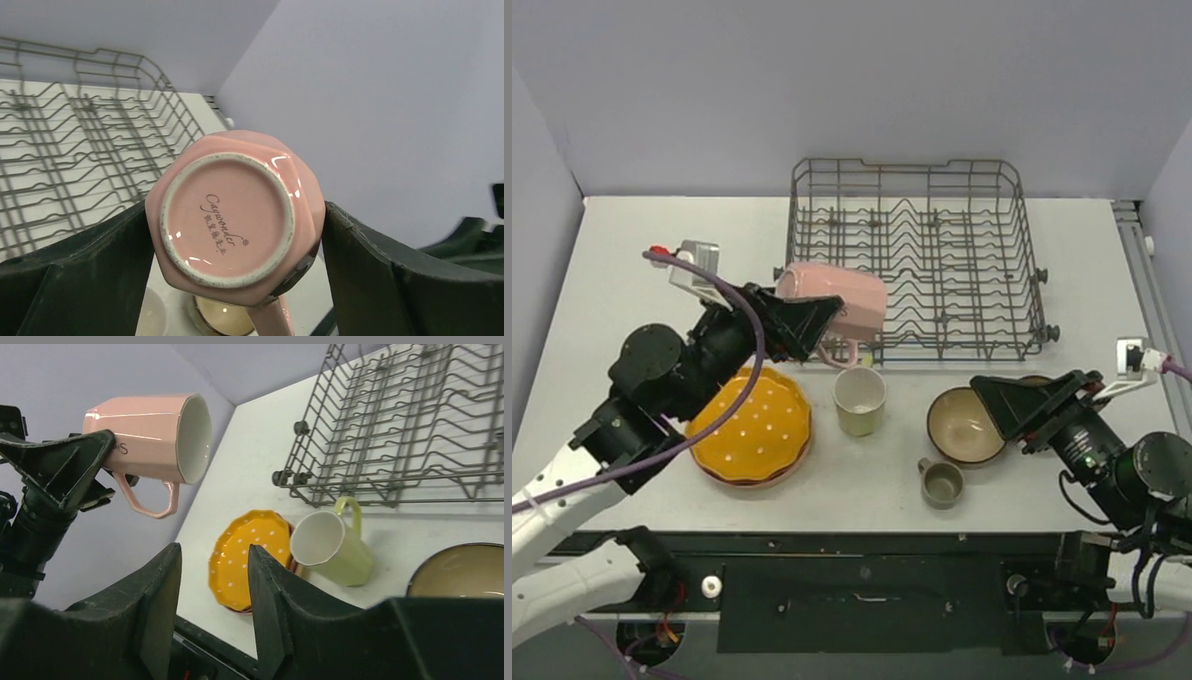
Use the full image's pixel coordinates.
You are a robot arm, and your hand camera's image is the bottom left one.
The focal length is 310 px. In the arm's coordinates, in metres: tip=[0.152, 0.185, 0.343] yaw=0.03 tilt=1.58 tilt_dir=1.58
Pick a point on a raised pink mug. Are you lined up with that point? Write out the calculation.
Raised pink mug: at (149, 434)
Where the gripper would land, going straight down: (435, 672)
Gap right in the picture ≈ -0.060 m
Gap up in the picture ≈ 0.137 m
Picture right, in the arm's axes = (cos(yaw), sin(yaw)) = (cos(0.03), sin(0.03)) = (1.000, 0.030)
Picture up, in the arm's axes = (-sin(yaw), cos(yaw)) = (-0.030, 1.000)
Move = gap right × picture right + gap up × picture up = -0.060 × (1.000, 0.030) + 0.137 × (-0.030, 1.000) = (-0.064, 0.135) m
New position = tip + move = (0.152, 0.185) + (-0.064, 0.135) = (0.088, 0.320) m
Length of the move = √((-0.064)² + 0.135²) = 0.149 m
Lined up (within 0.02 m)? 0.149 ≥ 0.02, so no
